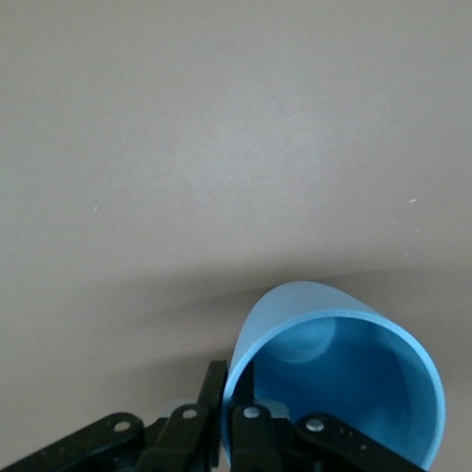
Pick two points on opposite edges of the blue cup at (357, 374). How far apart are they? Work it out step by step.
True span ≈ 7.6 cm
Opposite edges: (231, 367), (440, 379)
Apparent span = √((440 − 231)² + (379 − 367)²) = 209 px
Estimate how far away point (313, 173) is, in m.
0.227
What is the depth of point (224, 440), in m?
0.128
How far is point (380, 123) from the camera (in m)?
0.223
